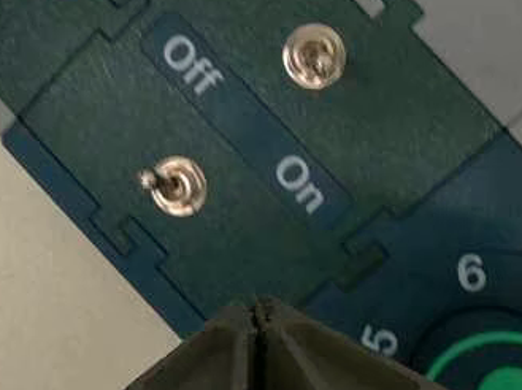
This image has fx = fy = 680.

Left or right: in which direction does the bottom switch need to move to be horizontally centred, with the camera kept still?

right

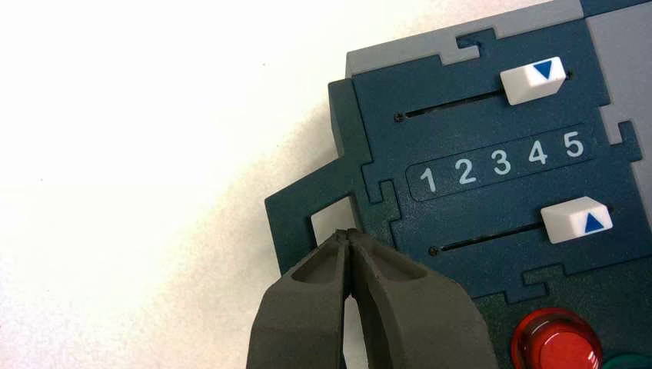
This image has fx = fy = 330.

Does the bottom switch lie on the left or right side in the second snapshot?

right

